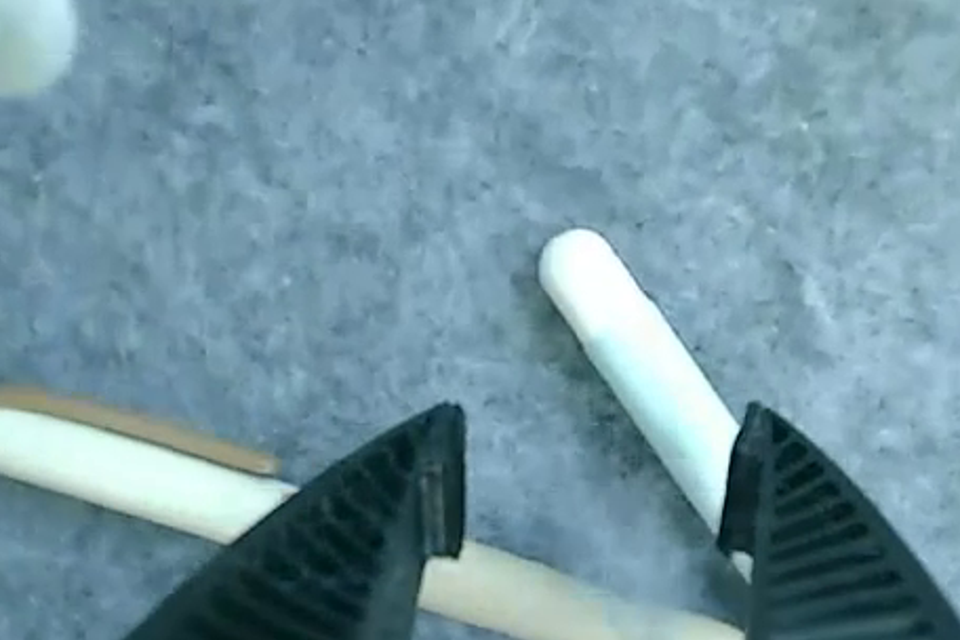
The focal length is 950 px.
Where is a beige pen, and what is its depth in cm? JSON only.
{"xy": [154, 474], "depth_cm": 13.3}
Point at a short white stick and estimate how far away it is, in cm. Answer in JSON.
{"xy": [647, 367], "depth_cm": 13.3}
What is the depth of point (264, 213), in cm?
13.7
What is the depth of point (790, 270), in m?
0.140
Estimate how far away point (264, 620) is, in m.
0.089
